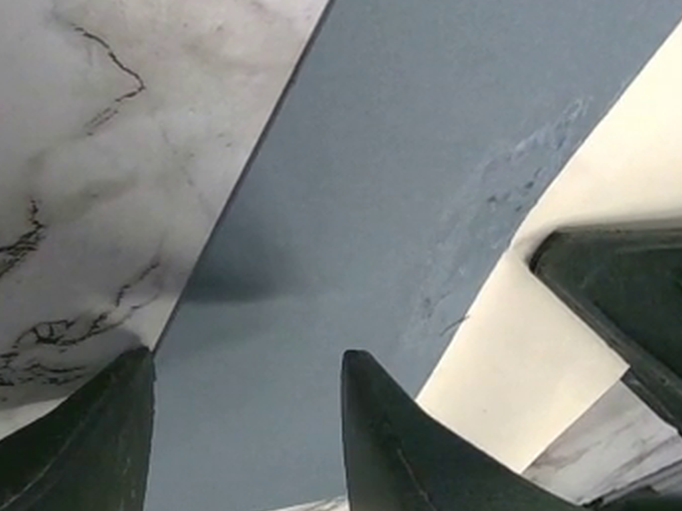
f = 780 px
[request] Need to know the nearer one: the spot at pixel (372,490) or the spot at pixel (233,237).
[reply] The spot at pixel (372,490)
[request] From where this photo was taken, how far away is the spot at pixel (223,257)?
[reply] 14.2 centimetres
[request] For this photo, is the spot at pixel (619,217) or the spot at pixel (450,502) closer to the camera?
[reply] The spot at pixel (450,502)
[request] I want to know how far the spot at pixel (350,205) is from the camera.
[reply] 15.4 centimetres
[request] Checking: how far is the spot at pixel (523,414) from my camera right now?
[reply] 29.4 centimetres
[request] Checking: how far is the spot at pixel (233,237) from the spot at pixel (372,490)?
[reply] 5.5 centimetres
